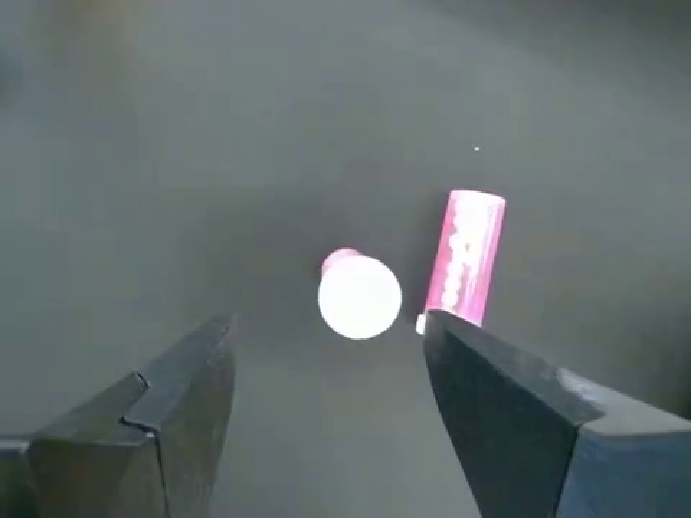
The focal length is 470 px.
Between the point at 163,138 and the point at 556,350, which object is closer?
the point at 163,138

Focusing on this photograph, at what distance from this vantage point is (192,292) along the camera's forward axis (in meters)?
0.21

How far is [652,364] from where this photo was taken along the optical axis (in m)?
0.23

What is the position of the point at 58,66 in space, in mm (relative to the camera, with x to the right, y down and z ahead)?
(-127, -85, 193)

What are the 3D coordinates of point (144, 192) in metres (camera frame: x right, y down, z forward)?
(-0.090, -0.030, 0.202)

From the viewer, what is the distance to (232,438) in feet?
0.71

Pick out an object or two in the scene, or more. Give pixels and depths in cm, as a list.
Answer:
- upright pink bottle [359, 294]: 14.8 cm

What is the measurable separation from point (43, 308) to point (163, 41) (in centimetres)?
13.3

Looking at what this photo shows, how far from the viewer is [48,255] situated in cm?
20.1

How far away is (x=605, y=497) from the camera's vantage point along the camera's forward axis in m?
0.06

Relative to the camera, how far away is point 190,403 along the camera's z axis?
0.07 m

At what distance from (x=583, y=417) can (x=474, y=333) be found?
0.03 metres

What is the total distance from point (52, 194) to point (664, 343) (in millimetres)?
284

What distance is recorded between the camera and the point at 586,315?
221 millimetres

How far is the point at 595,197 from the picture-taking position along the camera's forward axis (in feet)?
0.71

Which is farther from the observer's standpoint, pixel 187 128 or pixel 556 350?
pixel 556 350

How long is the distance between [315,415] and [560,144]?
0.16m
